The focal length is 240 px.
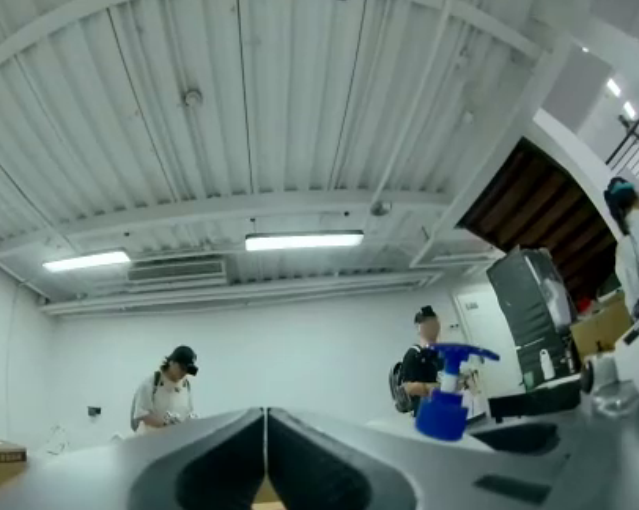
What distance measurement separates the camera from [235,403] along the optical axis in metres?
2.37

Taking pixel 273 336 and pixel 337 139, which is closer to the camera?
pixel 337 139

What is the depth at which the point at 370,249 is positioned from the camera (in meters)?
3.27

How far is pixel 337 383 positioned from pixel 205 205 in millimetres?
2586

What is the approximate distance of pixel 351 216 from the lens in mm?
2643

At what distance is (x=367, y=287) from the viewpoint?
11.614ft

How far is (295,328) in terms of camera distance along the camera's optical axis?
309.0 cm

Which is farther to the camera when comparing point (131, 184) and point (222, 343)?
point (222, 343)

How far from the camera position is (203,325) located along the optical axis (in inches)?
112.22

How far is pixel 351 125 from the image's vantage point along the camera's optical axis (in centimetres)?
179.4

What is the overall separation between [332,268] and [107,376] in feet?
11.76

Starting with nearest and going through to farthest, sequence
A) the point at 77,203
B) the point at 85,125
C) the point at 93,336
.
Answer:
the point at 85,125 < the point at 77,203 < the point at 93,336

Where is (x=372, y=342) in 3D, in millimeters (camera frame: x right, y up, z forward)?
(766, -1196, 3189)

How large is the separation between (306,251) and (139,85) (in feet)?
7.84

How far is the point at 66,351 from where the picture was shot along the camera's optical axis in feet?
6.78

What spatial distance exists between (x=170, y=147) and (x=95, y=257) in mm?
1396

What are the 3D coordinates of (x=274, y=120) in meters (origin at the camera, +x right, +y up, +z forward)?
(-0.290, 0.988, 1.622)

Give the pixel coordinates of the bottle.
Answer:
(449,399)
